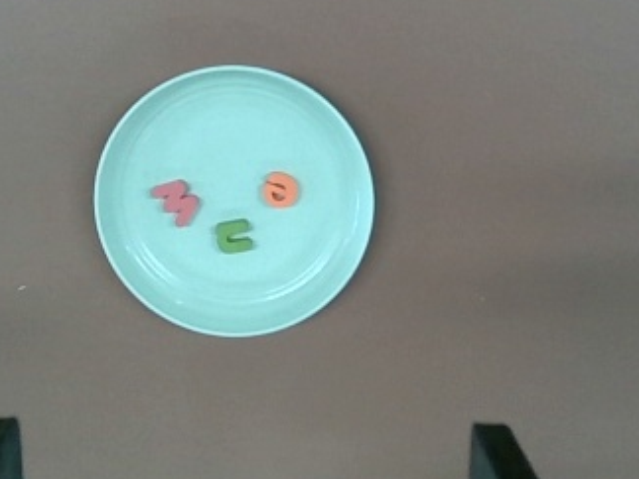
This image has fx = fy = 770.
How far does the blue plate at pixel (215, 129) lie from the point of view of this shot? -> Roughly 55.1cm.
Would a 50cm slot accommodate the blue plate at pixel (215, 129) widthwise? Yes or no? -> yes
